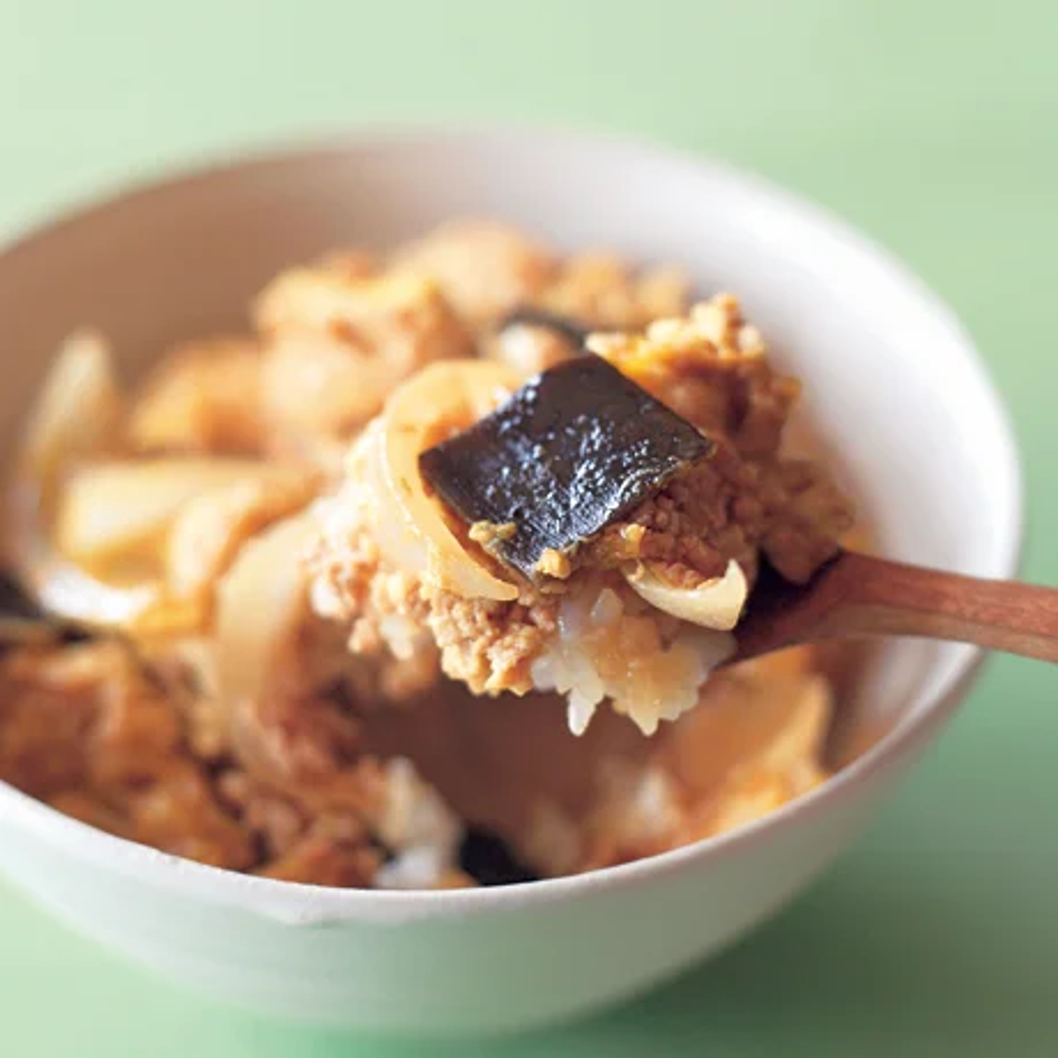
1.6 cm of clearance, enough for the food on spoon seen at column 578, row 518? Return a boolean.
false

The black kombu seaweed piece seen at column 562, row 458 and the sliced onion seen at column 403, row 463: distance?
approx. 1.8 cm

